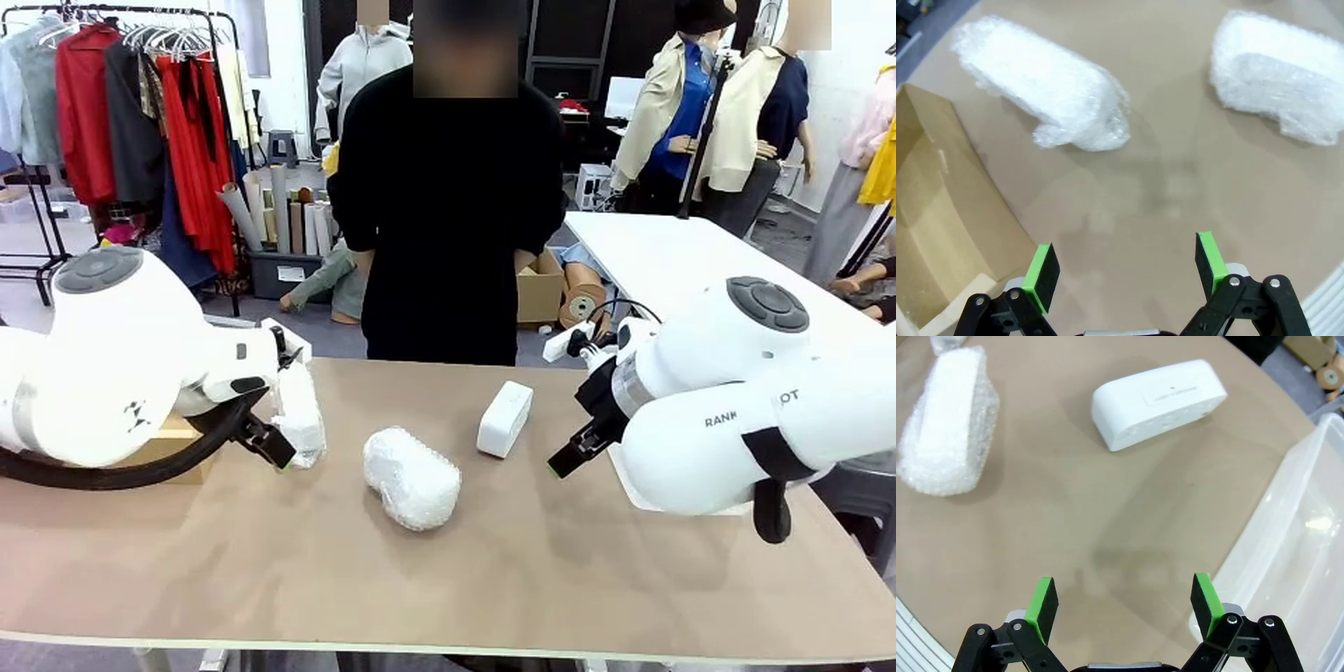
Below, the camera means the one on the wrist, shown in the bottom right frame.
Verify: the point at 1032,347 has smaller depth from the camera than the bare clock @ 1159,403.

no

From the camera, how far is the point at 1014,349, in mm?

278 mm

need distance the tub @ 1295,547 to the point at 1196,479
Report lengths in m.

0.177 m

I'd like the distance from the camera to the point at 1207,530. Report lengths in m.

0.278 m

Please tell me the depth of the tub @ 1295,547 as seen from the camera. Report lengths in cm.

29.2 cm

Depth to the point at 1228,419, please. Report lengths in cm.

30.4 cm

